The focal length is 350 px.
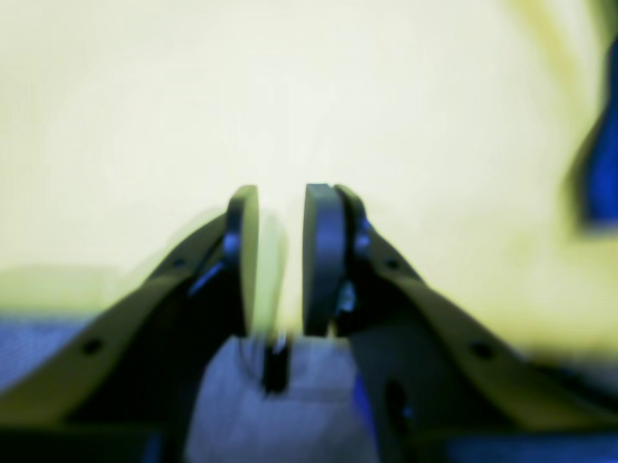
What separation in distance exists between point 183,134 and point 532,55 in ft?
0.526

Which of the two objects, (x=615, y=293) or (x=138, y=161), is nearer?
(x=138, y=161)

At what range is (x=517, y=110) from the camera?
0.541 ft

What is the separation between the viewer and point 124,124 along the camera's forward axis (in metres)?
0.128

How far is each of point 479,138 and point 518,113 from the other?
0.077 feet

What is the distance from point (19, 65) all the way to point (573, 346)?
0.277m

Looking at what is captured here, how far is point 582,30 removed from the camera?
0.169 meters

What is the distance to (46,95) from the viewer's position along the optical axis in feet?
0.401

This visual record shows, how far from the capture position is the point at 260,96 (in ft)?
0.458

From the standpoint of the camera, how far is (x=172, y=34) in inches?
5.15

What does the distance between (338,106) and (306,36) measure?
0.030 metres

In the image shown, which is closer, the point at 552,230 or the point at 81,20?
the point at 81,20

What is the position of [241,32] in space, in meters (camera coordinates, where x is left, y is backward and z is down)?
(0.027, -0.136, -0.078)

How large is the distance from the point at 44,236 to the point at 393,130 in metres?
0.146

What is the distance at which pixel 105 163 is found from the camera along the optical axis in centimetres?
12.8

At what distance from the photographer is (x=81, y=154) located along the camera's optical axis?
0.127 meters

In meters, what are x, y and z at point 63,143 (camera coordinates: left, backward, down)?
(0.090, -0.124, -0.032)

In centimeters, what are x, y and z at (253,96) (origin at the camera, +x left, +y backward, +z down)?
(2.2, -13.9, -5.4)

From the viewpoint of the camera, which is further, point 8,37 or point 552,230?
point 552,230

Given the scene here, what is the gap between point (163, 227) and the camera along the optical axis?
135 millimetres

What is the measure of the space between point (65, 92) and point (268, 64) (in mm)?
75
